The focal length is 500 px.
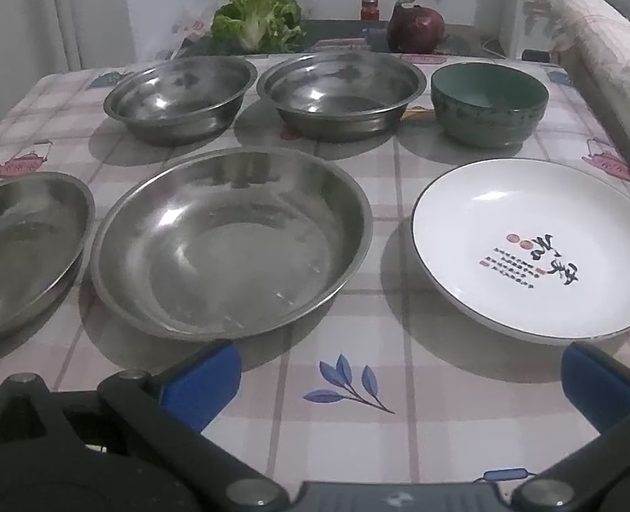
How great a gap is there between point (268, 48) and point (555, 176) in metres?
0.551

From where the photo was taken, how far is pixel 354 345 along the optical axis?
0.298 metres

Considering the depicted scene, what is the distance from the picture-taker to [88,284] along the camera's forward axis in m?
0.352

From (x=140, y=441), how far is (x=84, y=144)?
51.8 centimetres

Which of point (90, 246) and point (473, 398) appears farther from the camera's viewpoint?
point (90, 246)

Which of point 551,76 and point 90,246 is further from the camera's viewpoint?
point 551,76

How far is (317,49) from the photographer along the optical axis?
32.06 inches

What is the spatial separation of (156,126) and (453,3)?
6.323ft

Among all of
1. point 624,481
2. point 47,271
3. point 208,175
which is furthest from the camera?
point 208,175

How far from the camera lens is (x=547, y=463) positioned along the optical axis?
0.737ft

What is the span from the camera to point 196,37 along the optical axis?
6.222ft

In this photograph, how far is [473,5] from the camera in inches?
76.10

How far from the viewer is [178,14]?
6.574ft

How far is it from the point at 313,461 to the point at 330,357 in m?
0.068

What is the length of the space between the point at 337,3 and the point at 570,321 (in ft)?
6.905

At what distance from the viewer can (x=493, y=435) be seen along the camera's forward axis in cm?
24.2

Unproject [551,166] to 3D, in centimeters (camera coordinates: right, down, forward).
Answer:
(18.8, -7.1, 36.6)

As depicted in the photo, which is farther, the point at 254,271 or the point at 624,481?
the point at 254,271

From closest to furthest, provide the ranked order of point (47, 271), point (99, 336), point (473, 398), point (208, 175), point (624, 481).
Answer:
point (624, 481), point (473, 398), point (99, 336), point (47, 271), point (208, 175)

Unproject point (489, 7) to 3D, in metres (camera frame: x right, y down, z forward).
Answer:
(0.738, -1.096, 1.913)

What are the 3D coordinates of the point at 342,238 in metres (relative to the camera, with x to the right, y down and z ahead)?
(0.019, -0.012, 0.349)

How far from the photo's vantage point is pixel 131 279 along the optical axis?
1.123ft

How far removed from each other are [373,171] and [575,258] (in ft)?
0.616
